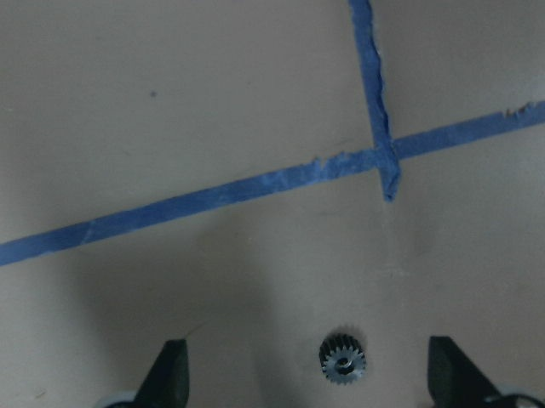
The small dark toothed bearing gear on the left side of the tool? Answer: No.
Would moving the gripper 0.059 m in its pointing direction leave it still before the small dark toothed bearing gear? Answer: No.
